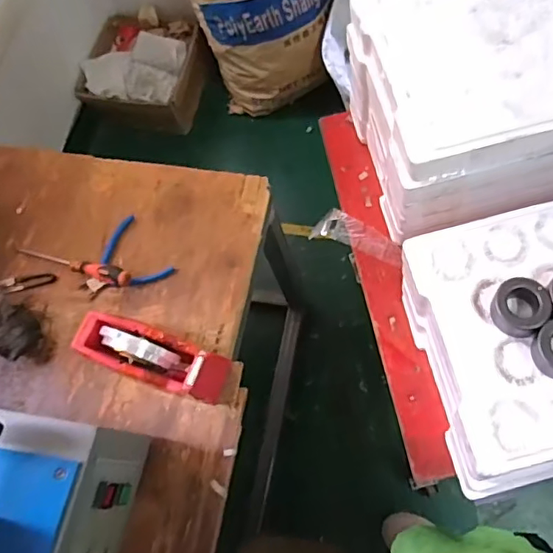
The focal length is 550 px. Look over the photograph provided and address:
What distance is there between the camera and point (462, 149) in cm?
60.1

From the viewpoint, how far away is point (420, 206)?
705 mm

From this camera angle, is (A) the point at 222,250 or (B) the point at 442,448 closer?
(B) the point at 442,448

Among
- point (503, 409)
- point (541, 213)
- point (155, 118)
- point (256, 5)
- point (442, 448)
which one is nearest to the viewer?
point (503, 409)

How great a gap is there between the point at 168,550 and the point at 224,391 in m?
0.213

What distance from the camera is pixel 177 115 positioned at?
1705mm

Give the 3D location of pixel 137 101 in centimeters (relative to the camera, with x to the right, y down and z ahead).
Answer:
(-40.8, -53.1, 165.5)

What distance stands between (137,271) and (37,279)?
0.525 feet

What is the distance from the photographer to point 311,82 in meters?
1.605

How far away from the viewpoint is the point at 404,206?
70.5 cm

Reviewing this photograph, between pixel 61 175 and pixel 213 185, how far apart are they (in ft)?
0.941

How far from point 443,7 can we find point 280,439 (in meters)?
1.081

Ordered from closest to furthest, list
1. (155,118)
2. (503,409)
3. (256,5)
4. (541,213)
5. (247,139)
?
(503,409) → (541,213) → (256,5) → (155,118) → (247,139)

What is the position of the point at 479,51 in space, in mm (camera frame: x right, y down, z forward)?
(257, -286, 645)

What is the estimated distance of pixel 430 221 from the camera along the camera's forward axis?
73.4cm

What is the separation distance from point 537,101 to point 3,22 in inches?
52.26

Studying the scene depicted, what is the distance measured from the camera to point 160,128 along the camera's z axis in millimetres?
1725

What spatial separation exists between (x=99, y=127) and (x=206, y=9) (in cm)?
55.2

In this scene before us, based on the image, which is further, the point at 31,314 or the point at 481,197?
the point at 31,314

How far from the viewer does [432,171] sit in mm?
634

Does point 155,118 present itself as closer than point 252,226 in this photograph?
No

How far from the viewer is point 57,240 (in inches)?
39.35

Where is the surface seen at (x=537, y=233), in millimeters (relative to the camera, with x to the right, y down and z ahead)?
(325, -56, 647)
